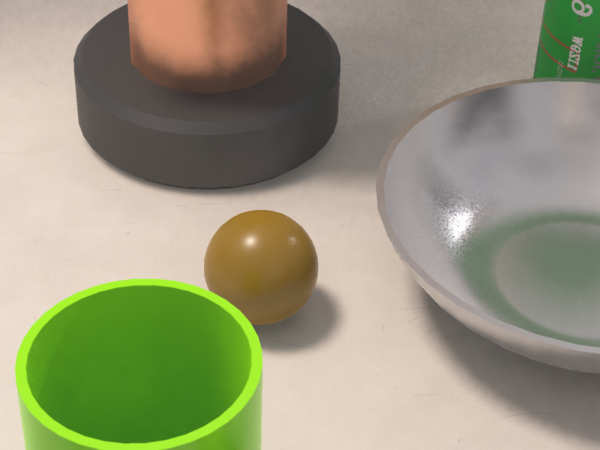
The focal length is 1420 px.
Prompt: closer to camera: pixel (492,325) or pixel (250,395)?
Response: pixel (250,395)

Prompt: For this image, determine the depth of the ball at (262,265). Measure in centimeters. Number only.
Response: 50.8

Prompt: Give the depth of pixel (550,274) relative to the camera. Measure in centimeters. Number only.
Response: 55.7

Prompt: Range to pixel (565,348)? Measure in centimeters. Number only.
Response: 47.0

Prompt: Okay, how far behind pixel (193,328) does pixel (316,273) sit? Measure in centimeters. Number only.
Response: 9.8

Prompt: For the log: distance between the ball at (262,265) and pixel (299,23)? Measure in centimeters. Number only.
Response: 16.9

